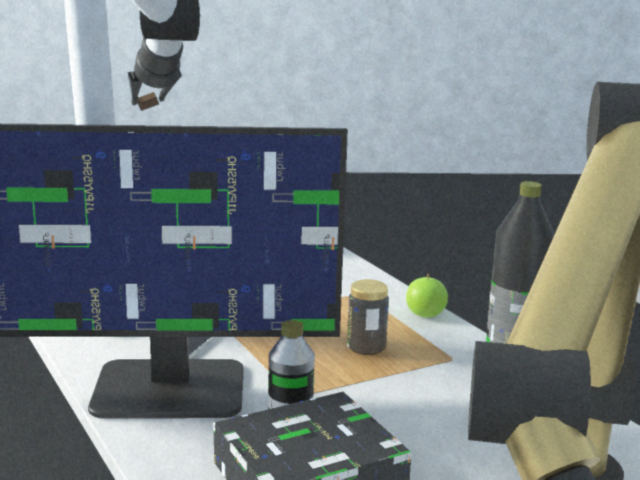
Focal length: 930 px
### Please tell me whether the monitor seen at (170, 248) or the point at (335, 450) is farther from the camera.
monitor seen at (170, 248)

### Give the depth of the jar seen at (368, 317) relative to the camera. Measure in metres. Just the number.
1.49

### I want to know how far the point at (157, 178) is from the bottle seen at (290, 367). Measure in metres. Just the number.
0.32

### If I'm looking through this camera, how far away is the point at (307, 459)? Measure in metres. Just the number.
1.12

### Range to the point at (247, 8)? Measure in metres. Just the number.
4.88

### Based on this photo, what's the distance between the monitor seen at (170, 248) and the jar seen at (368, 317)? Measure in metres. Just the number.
0.36

